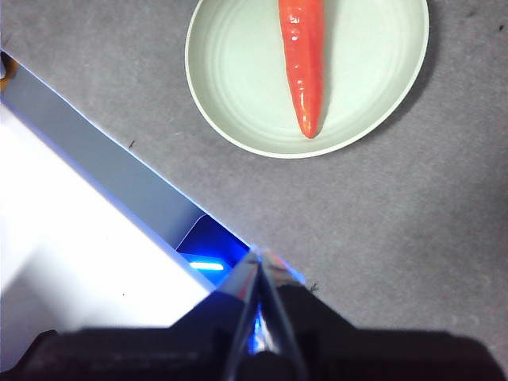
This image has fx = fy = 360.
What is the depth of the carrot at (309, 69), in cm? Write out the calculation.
True span ≈ 3.1 cm
Opposite edges: (285, 69), (323, 69)
Span in pixels = 323 − 285 = 38 px
Distance from the camera = focal length × true span ÷ span in pixels = 360 × 3.1 ÷ 38 = 29.4 cm
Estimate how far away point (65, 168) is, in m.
0.362
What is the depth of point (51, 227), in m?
0.355
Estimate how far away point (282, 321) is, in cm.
8.7
